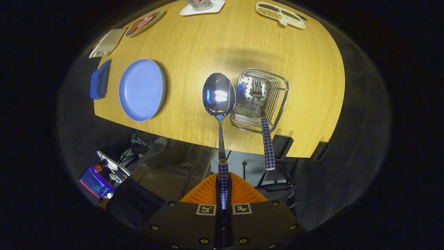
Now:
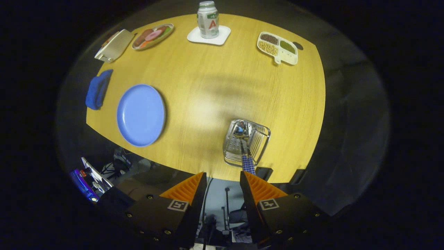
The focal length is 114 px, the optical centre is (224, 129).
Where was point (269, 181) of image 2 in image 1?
[288, 154]
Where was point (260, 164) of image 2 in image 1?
[278, 130]
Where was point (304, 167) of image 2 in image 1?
[327, 140]
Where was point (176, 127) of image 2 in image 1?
[179, 93]
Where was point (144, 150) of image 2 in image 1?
[149, 124]
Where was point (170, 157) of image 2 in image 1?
[175, 128]
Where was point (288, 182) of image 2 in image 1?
[309, 158]
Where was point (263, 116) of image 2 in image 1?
[277, 72]
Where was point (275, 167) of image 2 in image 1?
[296, 136]
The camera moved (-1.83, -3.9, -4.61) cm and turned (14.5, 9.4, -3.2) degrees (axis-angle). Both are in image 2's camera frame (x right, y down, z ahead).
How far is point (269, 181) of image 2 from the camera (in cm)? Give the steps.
Same point in image 1: (288, 154)
Lens distortion: too large to triangulate
Estimated depth ~ 34.7 cm
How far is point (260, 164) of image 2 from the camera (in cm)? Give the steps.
Same point in image 1: (278, 130)
Lens distortion: too large to triangulate
Estimated depth ~ 33.4 cm
